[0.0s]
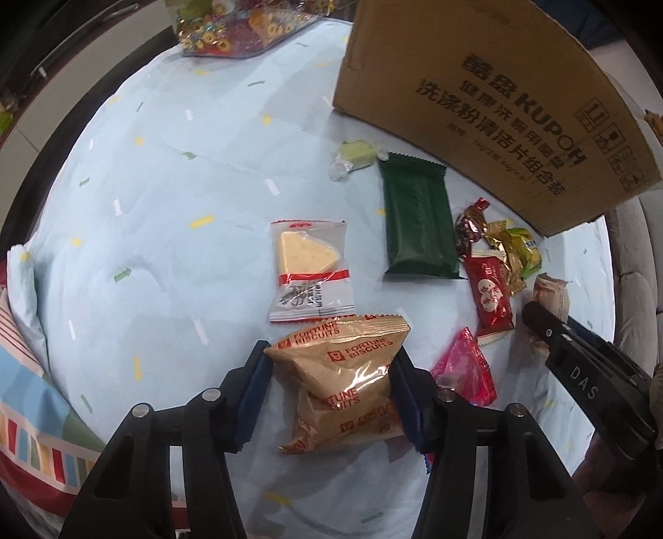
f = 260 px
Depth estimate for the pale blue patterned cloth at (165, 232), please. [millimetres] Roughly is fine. 131 mm
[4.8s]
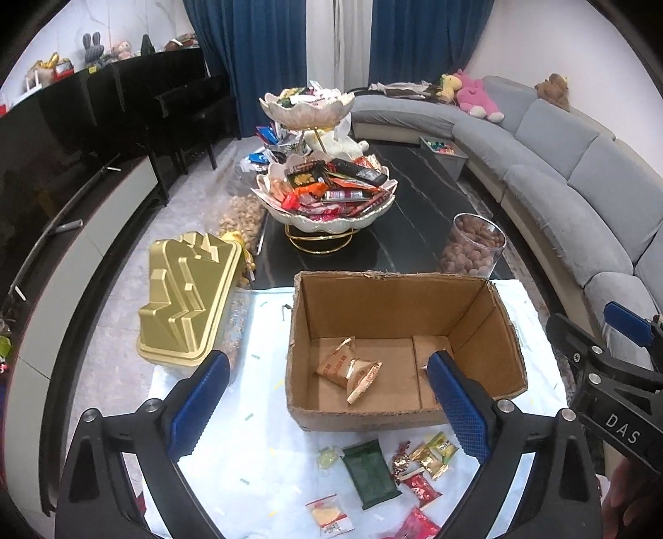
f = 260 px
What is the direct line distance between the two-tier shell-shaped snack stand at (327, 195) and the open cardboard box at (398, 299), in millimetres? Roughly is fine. 233 mm
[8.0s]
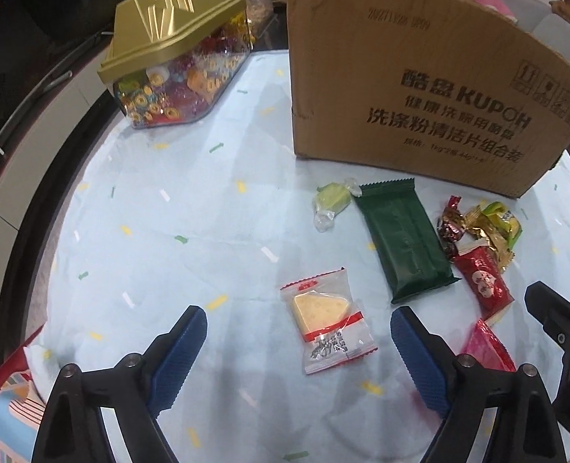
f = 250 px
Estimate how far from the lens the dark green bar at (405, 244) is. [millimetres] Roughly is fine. 154 mm
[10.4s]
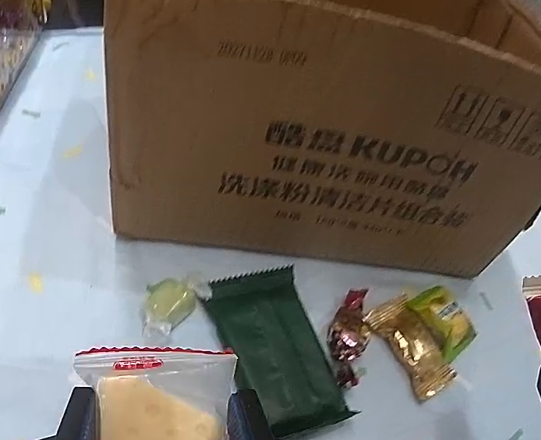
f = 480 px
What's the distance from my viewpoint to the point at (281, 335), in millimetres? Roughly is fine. 231 mm
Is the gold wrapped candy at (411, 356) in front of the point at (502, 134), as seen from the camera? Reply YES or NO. NO
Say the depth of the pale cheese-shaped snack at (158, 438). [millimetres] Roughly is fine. 103 mm
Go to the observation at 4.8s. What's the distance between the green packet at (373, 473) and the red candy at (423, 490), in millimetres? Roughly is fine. 70 mm
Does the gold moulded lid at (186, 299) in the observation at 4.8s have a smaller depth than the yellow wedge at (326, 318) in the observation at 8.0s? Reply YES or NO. NO
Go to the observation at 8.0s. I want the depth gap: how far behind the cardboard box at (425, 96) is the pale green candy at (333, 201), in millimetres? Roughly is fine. 51 mm
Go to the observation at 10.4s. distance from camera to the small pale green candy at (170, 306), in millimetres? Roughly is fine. 225 mm
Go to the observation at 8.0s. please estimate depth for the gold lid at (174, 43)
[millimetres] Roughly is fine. 159 mm
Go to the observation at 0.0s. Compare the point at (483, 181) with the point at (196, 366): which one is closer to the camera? the point at (196, 366)
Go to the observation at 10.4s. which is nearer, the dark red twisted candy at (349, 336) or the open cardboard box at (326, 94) the open cardboard box
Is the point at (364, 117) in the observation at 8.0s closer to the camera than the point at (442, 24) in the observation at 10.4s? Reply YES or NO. YES
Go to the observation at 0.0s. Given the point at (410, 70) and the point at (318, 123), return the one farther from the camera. the point at (318, 123)
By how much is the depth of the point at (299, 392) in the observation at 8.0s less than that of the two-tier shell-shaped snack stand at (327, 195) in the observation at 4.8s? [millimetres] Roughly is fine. 303 mm
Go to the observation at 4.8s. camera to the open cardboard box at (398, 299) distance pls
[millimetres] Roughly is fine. 295 mm
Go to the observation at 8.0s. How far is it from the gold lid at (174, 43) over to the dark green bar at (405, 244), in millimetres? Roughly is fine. 247 mm
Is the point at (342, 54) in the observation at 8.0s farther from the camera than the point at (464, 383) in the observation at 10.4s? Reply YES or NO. NO
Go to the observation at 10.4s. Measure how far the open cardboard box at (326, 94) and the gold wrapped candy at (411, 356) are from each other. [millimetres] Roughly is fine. 143 mm
